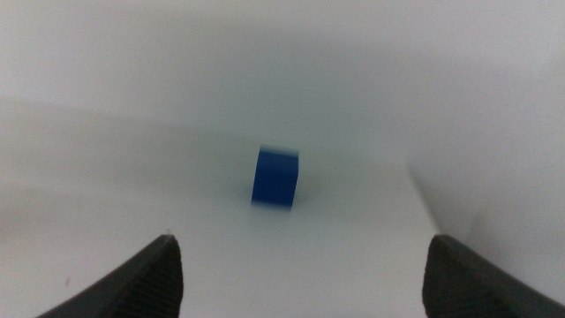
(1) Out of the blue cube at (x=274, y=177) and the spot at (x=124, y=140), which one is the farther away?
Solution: spot at (x=124, y=140)
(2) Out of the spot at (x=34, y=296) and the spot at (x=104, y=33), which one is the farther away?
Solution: spot at (x=104, y=33)
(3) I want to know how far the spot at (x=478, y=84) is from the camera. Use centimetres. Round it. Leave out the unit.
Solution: 60
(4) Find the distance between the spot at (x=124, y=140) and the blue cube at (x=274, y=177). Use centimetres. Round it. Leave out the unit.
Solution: 26
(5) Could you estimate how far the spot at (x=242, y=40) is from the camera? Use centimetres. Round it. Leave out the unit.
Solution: 58
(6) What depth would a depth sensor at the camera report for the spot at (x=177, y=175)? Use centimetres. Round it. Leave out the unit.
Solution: 53
